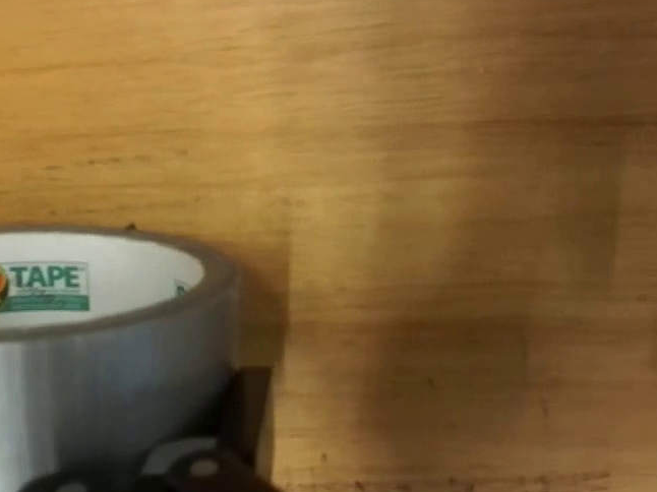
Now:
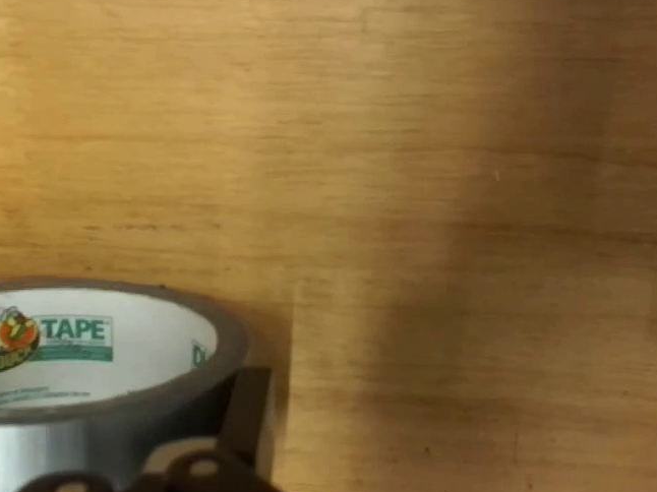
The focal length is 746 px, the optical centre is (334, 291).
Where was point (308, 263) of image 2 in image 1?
[284, 185]
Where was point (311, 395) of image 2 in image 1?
[302, 330]
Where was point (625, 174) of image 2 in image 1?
[620, 49]
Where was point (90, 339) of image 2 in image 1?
[63, 287]
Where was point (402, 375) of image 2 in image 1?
[395, 300]
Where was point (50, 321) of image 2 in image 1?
[19, 269]
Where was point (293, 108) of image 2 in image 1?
[251, 13]
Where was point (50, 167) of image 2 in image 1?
[2, 105]
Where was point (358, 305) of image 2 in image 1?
[341, 226]
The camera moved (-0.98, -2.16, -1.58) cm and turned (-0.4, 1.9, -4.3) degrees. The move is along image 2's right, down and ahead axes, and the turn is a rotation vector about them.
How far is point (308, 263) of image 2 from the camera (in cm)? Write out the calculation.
In image 1: (284, 185)
Lens distortion: small
Corrected for the turn = (284, 185) rotated by (0.4, -1.9, 4.3) degrees = (267, 175)
Parallax in y = 175 − 263 = -88 px
Pixels from centre = 175 − 291 = -116 px
Depth = (focal length × move down − pixels from centre × move ahead) / parallax = (746 × (-2.16) − (-116) × (-1.58)) / (-88) = (-1611.36 − 183.28) / (-88) = -1794.64 / (-88) = 20.4 cm
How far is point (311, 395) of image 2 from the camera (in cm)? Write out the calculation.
In image 1: (302, 330)
Lens distortion: small
Corrected for the turn = (302, 330) rotated by (0.4, -1.9, 4.3) degrees = (275, 321)
Parallax in y = 321 − 395 = -74 px
Pixels from centre = 321 − 291 = 30 px
Depth = (focal length × move down − pixels from centre × move ahead) / parallax = (746 × (-2.16) − 30 × (-1.58)) / (-74) = (-1611.36 − (-47.4)) / (-74) = -1563.96 / (-74) = 21.1 cm
